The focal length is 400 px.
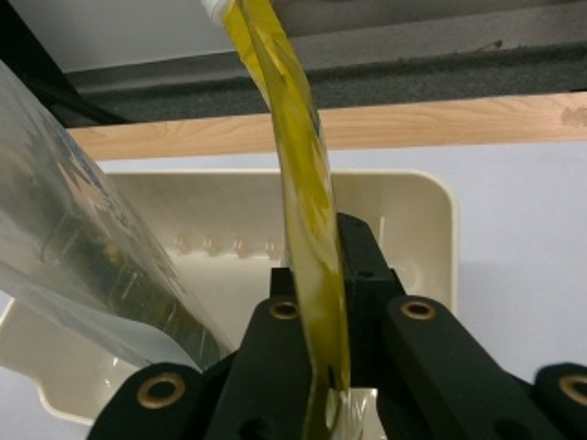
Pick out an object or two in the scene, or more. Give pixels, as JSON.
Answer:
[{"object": "flat yellow spouted pouch", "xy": [299, 165]}]

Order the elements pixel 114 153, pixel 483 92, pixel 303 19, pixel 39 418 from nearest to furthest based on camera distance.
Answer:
pixel 39 418 < pixel 114 153 < pixel 483 92 < pixel 303 19

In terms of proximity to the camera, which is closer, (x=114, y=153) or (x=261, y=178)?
(x=261, y=178)

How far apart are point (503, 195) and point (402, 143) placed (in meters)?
0.104

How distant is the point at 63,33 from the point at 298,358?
171.9 centimetres

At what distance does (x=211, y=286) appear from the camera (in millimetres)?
297

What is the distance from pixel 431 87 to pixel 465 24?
1.013 feet

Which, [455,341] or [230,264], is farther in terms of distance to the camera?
[230,264]

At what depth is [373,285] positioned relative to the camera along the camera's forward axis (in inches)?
3.10

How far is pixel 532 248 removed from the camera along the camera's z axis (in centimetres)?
26.3

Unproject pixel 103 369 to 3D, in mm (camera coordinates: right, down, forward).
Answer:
(-131, 104, 274)

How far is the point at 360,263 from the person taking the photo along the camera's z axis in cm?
8.5

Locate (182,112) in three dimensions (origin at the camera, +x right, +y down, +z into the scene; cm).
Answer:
(-40.0, -38.7, 143.2)

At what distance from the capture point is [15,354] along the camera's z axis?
21.7 cm

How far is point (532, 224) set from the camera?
27.2 cm

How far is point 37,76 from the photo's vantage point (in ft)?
4.216

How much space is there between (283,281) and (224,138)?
13.62 inches

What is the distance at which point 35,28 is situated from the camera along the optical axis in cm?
139.2
